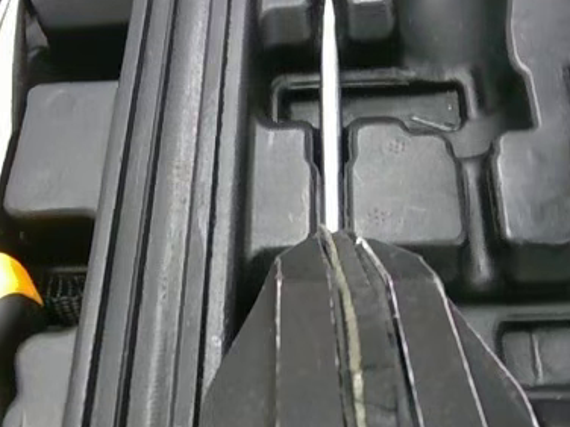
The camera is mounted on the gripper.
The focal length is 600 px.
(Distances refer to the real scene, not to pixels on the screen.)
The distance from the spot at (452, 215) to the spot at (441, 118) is 33 mm.
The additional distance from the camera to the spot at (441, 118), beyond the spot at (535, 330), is 29 mm.
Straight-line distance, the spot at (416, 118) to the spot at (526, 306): 49 mm.
